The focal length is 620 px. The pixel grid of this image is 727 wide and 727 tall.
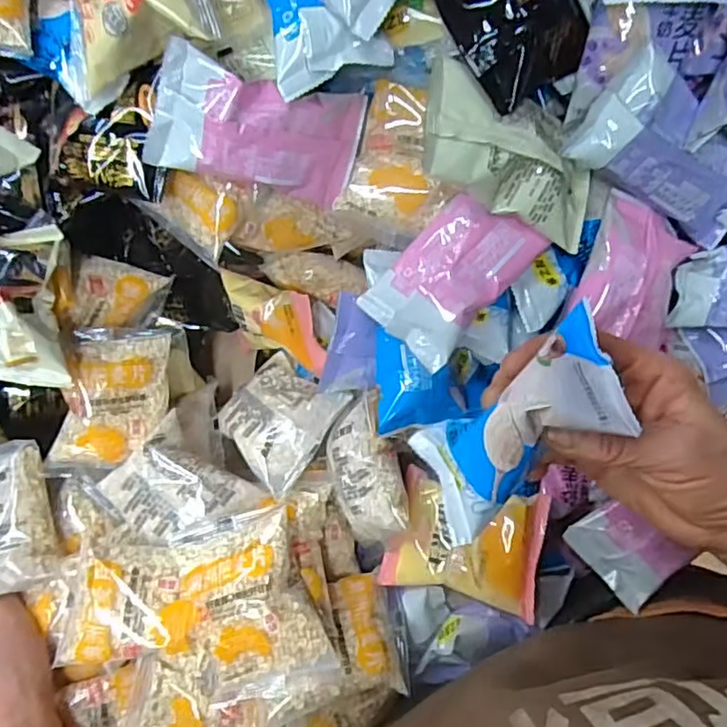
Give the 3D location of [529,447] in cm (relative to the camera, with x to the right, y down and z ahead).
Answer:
(7.2, 3.7, 27.2)

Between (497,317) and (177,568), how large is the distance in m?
0.256

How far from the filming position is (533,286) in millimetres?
377

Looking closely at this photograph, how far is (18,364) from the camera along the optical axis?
390mm

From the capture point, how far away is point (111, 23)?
0.318 metres

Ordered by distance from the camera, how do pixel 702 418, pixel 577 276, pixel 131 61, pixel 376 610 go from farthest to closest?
pixel 376 610 > pixel 577 276 > pixel 131 61 > pixel 702 418

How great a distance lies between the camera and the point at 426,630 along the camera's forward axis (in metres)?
0.435

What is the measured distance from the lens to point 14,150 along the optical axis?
38.8cm

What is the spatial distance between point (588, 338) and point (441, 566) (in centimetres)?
20.0

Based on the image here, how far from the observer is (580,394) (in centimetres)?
26.1

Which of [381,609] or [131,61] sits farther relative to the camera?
[381,609]

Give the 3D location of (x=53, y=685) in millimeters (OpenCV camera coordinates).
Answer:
(-211, 220, 426)

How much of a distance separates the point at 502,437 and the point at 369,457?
15.3 cm

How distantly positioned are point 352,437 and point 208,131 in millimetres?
207

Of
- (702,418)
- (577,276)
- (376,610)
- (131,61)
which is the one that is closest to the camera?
(702,418)

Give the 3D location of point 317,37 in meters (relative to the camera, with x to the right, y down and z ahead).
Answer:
(-0.024, -0.168, 0.323)

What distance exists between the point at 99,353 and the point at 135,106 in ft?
0.527

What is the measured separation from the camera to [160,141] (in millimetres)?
353

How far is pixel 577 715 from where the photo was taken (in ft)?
0.757

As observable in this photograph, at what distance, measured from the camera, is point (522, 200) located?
1.130 feet

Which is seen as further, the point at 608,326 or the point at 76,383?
the point at 76,383

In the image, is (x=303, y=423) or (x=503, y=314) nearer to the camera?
(x=503, y=314)

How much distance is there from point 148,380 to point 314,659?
0.690 feet
